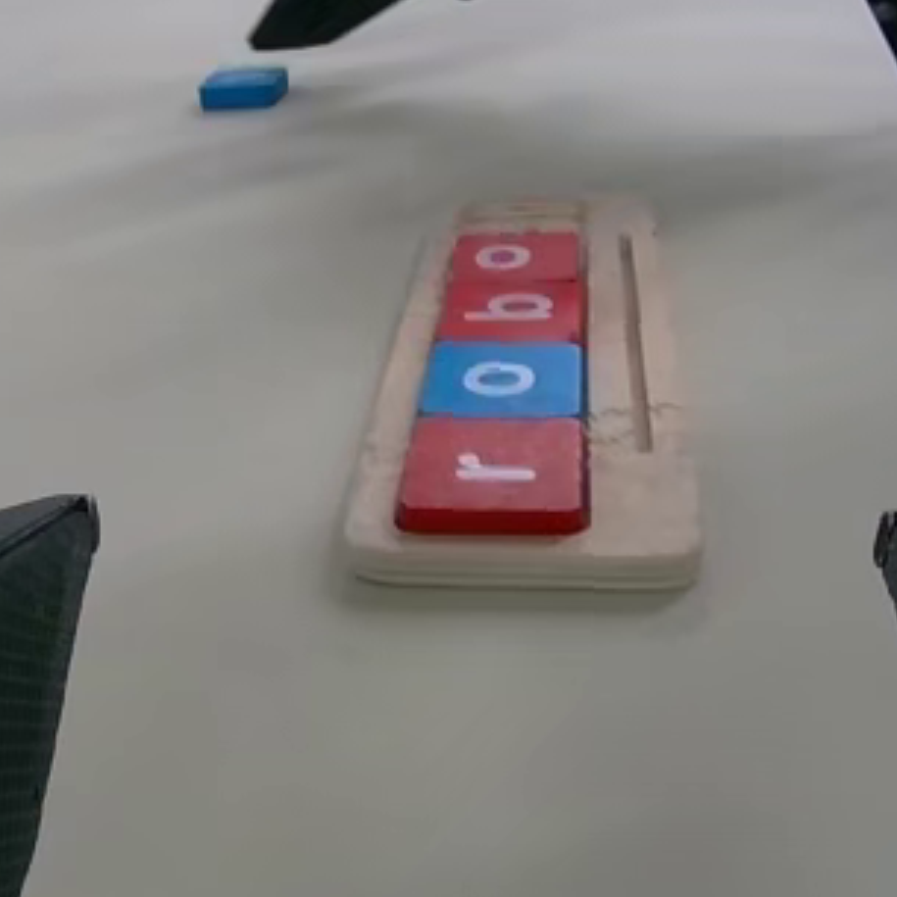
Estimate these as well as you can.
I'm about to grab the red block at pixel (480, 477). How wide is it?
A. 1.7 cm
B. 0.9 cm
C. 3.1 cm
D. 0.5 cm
C.
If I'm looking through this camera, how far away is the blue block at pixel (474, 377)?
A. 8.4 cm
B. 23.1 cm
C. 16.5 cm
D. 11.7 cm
B.
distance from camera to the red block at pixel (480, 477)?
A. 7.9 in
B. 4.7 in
A.
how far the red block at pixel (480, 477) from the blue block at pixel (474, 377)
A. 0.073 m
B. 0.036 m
B.
